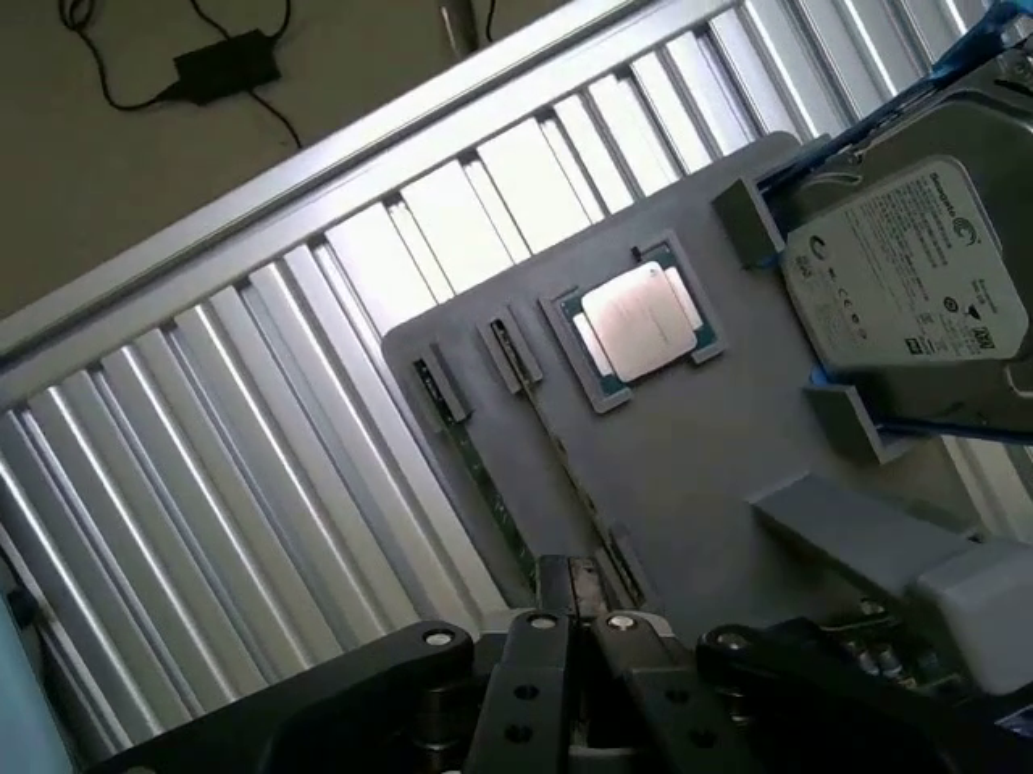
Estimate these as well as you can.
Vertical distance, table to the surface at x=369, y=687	21 cm.
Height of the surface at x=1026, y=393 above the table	12 cm.
